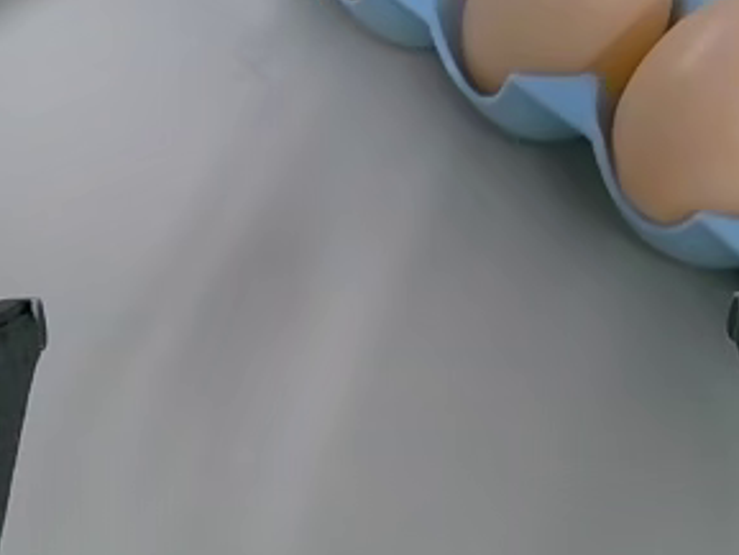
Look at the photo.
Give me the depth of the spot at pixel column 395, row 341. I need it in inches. That's 8 inches.
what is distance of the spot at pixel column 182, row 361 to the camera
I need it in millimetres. The depth is 195 millimetres.
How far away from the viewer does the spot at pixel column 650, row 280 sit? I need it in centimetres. Estimated at 20 centimetres.
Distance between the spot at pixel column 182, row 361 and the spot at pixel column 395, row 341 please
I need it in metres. Roughly 0.04 metres in a straight line.
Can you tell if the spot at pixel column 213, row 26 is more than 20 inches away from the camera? No.
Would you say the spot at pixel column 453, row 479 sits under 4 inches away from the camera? No.
